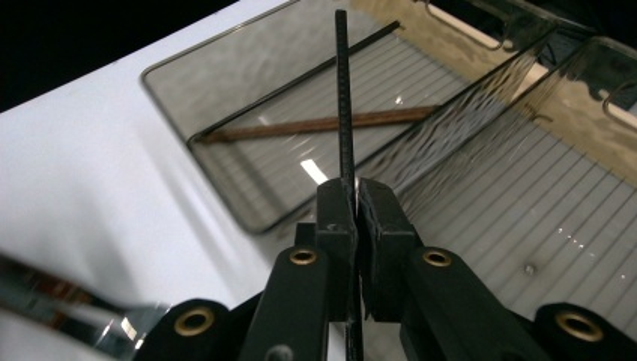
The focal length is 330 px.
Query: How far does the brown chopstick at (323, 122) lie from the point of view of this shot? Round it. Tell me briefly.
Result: Around 28 cm.
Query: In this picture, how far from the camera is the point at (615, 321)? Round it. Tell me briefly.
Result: I'd estimate 20 cm.
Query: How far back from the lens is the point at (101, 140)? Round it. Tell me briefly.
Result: 30 cm.
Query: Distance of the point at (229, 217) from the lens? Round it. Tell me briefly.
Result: Maybe 25 cm.
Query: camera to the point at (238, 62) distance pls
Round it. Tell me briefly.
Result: It's roughly 27 cm from the lens.
